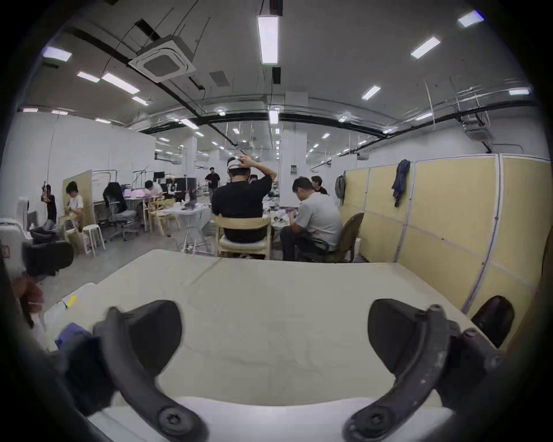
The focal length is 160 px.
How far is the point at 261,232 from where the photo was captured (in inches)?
61.47

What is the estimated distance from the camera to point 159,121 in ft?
17.457

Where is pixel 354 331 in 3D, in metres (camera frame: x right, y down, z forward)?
(0.299, 0.423, 0.486)

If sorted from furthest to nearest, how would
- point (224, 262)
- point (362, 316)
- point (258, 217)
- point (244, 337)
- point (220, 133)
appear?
point (220, 133) > point (258, 217) > point (224, 262) > point (362, 316) > point (244, 337)

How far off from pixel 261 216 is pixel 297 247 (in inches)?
18.95

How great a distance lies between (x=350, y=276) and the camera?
89.4 cm

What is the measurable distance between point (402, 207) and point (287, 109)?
611.7 centimetres

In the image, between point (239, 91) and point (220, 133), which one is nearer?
point (239, 91)

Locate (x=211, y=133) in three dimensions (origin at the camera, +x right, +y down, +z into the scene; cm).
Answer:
(-340.9, -460.4, 736.5)

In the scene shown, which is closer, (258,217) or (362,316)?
(362,316)

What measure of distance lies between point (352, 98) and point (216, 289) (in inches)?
323.46

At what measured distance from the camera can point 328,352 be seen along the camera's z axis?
408 millimetres

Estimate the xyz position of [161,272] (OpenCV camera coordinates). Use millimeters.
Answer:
(-693, 303, 791)

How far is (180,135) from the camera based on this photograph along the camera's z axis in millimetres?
6535

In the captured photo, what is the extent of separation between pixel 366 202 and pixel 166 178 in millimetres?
7111

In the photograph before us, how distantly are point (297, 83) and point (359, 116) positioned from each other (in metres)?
3.349

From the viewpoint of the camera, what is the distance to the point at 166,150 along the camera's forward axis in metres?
6.643

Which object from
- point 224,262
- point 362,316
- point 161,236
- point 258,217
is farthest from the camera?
point 161,236

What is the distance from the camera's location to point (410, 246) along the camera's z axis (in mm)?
1230

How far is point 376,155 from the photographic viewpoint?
7.640m

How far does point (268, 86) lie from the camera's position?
5.106 m

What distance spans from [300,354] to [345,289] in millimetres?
464

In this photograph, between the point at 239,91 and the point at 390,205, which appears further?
the point at 239,91
